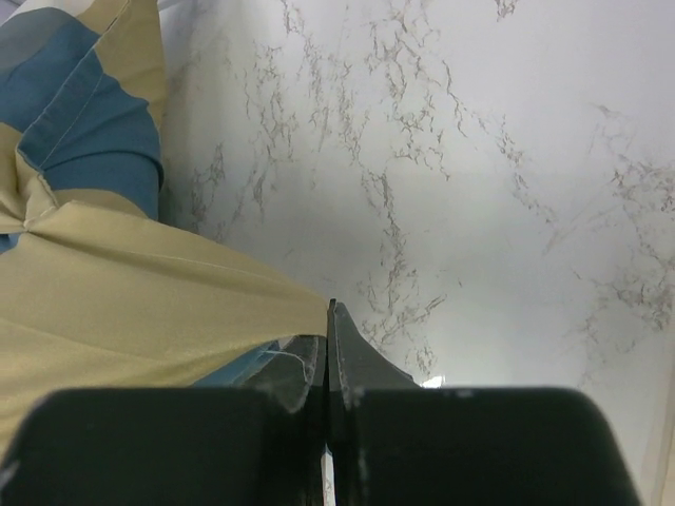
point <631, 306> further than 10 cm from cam Yes.
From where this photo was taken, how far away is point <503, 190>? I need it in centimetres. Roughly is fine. 28 cm.
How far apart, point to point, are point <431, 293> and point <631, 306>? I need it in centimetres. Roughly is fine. 12 cm.
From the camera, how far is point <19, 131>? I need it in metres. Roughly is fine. 0.32 m.
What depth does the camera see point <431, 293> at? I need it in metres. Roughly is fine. 0.30 m.
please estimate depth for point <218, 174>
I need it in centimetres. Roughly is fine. 46 cm.
